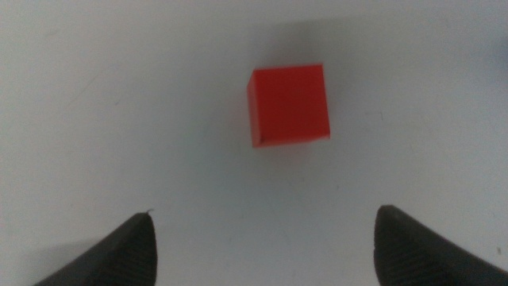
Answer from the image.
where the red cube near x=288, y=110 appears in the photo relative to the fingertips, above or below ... above
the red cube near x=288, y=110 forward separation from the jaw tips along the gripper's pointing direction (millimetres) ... 137
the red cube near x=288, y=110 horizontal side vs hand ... right
